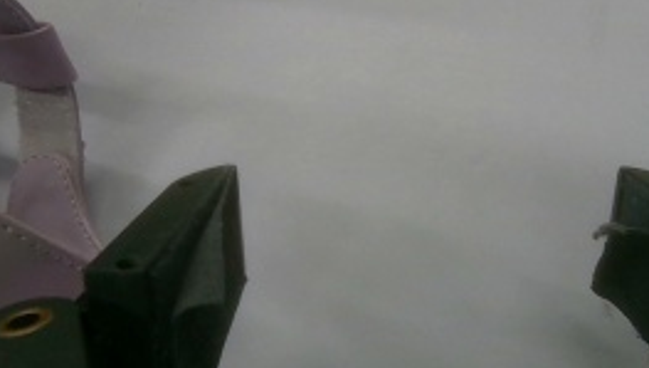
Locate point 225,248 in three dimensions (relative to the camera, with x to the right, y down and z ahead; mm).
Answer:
(-16, 10, 89)

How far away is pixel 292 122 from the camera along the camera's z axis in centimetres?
16.6

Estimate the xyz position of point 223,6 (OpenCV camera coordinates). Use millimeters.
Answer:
(-38, -69, 208)

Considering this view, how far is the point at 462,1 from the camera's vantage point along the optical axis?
0.185 m

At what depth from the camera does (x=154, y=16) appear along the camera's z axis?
0.696ft

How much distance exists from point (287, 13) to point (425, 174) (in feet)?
0.297

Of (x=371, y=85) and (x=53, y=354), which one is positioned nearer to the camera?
(x=53, y=354)

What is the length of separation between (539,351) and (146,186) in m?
0.114

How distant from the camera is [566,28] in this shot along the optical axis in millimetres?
168

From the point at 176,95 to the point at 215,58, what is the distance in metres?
0.020

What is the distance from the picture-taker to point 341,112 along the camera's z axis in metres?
0.164

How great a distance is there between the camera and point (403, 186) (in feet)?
0.473

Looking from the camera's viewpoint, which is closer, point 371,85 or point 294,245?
point 294,245

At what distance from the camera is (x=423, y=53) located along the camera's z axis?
0.566 ft

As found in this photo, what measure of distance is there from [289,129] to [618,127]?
94 mm

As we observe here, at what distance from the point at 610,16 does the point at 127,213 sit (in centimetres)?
16.3

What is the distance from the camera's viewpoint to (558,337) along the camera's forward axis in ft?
0.374

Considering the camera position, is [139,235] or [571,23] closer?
[139,235]

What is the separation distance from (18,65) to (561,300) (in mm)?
145

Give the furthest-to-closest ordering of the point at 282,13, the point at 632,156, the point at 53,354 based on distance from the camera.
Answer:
the point at 282,13 → the point at 632,156 → the point at 53,354

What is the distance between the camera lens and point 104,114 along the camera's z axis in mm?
183

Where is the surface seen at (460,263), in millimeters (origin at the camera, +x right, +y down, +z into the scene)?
(33, 19, 128)

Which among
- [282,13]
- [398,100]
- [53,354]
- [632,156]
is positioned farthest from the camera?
[282,13]
